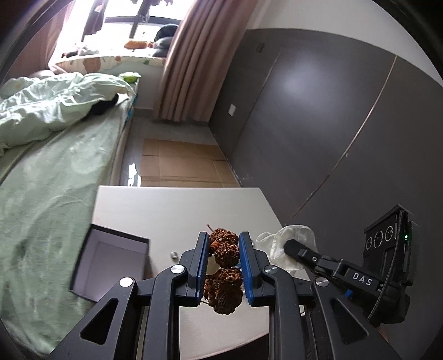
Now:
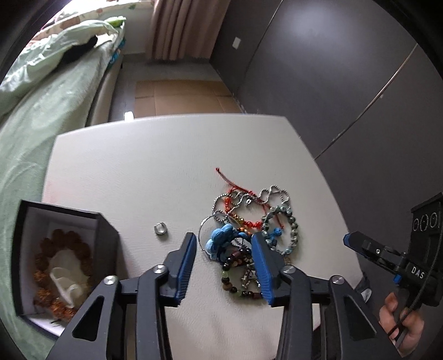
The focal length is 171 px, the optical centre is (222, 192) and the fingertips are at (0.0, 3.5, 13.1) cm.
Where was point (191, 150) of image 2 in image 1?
[192, 213]
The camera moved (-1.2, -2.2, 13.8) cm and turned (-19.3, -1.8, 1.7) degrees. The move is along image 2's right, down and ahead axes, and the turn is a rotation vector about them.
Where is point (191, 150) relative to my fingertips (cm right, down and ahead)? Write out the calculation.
Same point in image 1: (192, 213)
Lens distortion: small
With the camera's turn undone = (192, 213) rotated by (19.3, 1.8, -1.7) degrees = (197, 156)
Shift in x = 197 - 191 = 6 px, too small to triangulate
Depth ≈ 21.5 cm
Right of the camera ≈ -4.0 cm
Down from the camera ≈ -5.4 cm
Offset = (right, down, depth) - fingertips = (-4.0, -5.4, 21.5) - (0.0, 3.5, 13.1) = (-4.0, -8.9, 8.4) cm
Would closing now pinch that exact spot? no
